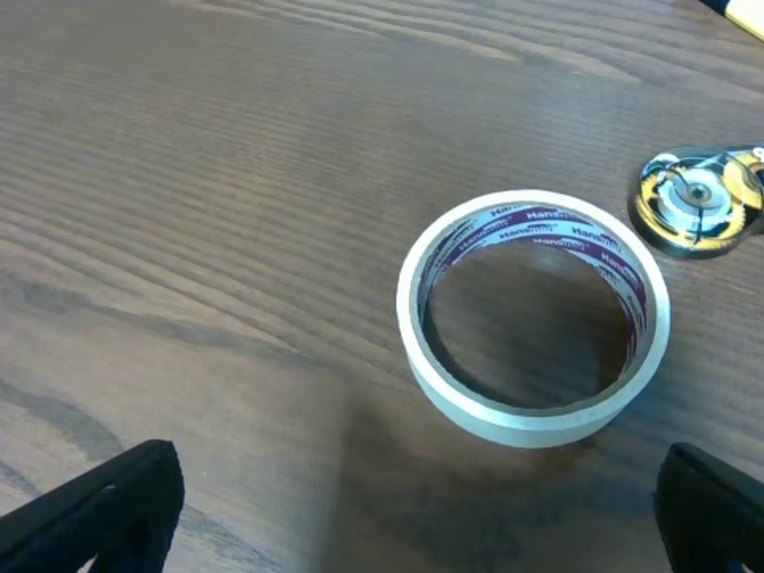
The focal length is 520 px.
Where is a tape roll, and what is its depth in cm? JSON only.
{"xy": [543, 217], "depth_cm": 19.7}
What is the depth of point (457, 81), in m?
0.261
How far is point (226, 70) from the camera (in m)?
0.282
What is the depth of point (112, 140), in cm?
26.4
